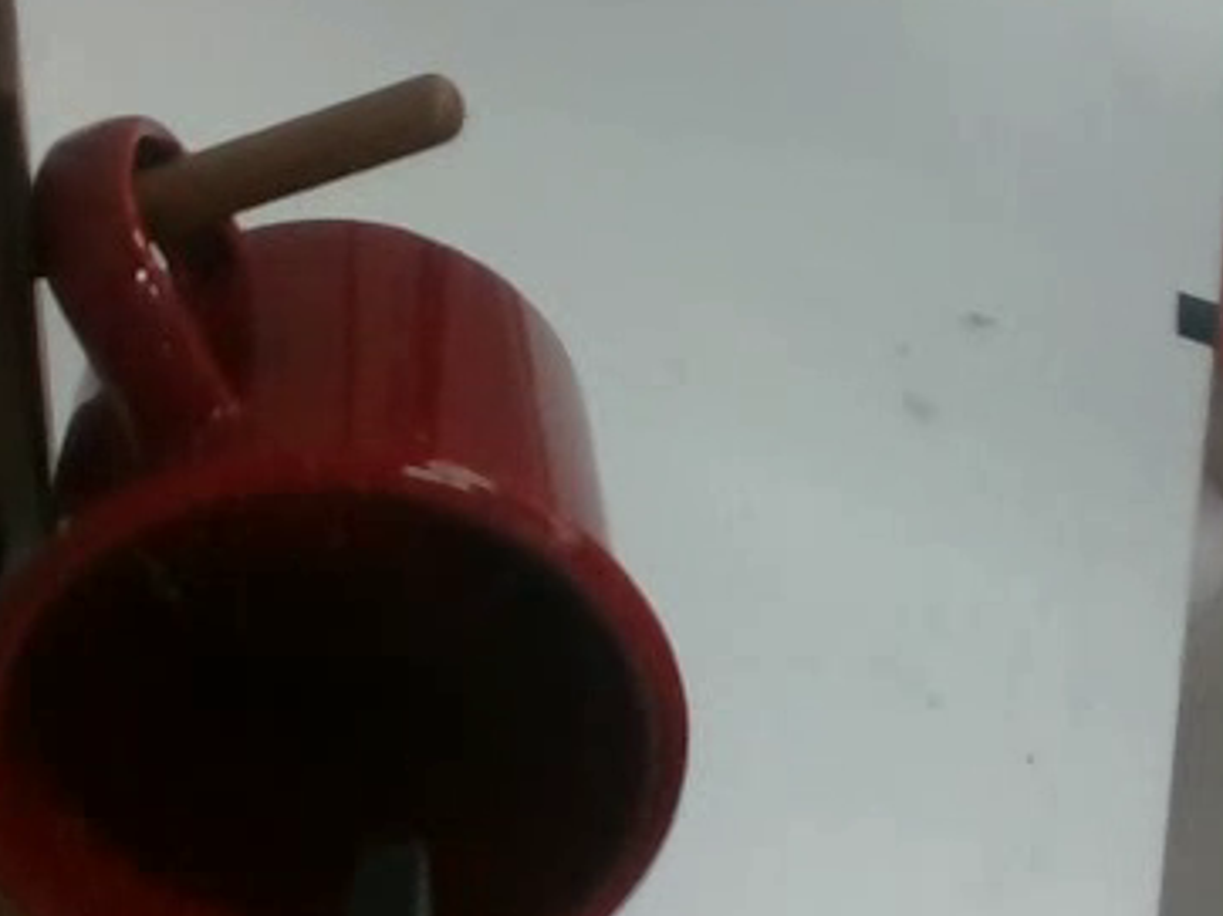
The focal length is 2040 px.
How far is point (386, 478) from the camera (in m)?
0.257
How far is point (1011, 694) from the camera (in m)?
0.580
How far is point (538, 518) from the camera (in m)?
0.261
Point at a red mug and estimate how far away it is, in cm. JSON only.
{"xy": [326, 620], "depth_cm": 36.7}
